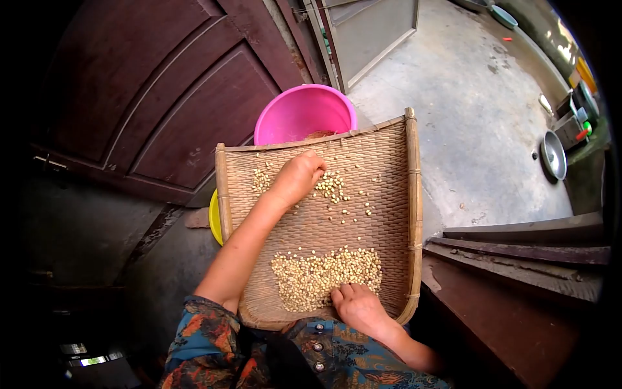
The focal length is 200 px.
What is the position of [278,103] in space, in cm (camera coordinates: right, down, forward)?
(-12.5, -33.1, 67.4)

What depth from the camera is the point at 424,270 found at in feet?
1.738

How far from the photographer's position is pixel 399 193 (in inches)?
13.92

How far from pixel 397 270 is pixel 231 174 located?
1.330 ft

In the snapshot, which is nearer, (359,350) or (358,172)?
(359,350)

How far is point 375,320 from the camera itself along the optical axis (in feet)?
0.863

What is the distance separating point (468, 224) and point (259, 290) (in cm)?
94.2

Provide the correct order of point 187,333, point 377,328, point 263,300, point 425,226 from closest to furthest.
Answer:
1. point 187,333
2. point 377,328
3. point 263,300
4. point 425,226

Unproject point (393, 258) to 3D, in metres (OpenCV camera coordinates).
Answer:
(0.153, 0.121, 0.343)

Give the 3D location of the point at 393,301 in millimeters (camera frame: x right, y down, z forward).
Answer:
(155, 206, 322)

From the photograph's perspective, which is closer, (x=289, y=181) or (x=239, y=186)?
(x=289, y=181)

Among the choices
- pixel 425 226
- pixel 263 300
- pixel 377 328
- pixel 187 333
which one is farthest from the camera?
pixel 425 226

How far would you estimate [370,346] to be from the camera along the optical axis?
206 millimetres

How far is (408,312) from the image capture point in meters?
0.262

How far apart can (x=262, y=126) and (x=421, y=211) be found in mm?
597

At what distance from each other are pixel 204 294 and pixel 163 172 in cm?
62.4

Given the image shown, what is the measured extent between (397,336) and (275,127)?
752 mm

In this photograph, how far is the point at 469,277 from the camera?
0.298 m

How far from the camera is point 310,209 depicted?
0.427 m

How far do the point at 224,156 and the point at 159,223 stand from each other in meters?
1.018

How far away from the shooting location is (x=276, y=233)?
1.430ft

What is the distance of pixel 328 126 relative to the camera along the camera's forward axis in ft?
2.835
